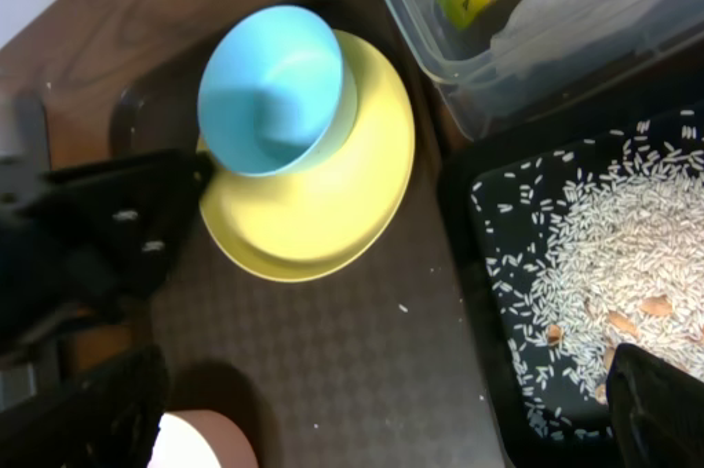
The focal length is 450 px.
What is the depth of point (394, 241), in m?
0.30
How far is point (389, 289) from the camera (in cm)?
30.1
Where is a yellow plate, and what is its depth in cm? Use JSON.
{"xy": [295, 222], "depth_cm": 33.2}
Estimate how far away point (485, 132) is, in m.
0.28
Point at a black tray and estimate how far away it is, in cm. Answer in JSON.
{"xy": [616, 109], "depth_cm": 25.5}
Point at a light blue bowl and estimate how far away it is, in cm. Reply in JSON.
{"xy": [277, 108], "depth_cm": 34.8}
